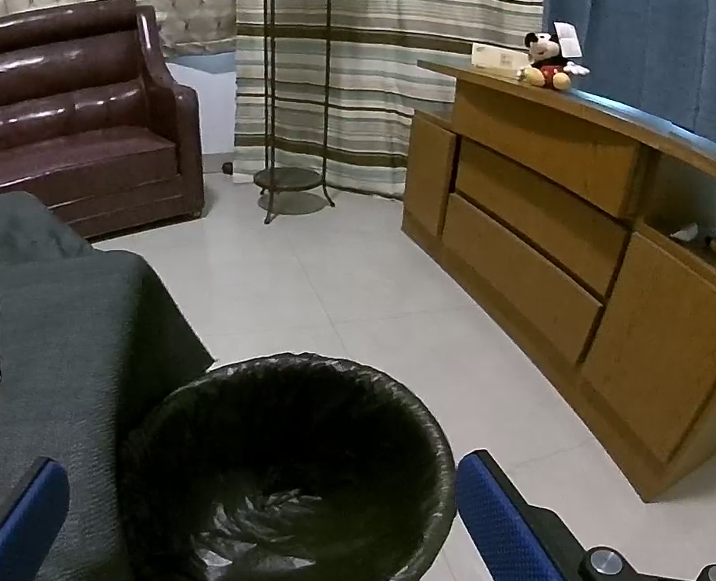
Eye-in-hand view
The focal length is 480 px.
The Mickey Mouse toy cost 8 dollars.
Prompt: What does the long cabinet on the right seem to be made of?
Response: It seems to be made of wood.

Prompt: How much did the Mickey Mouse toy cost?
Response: 8 dollars

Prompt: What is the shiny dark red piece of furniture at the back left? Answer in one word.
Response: Sofa

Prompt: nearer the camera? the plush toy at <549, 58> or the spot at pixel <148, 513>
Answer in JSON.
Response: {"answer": "spot at pixel <148, 513>"}

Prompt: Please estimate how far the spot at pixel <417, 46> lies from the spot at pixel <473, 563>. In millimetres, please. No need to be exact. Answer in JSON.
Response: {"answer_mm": 1726}

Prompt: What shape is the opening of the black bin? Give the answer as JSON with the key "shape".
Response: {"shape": "round"}

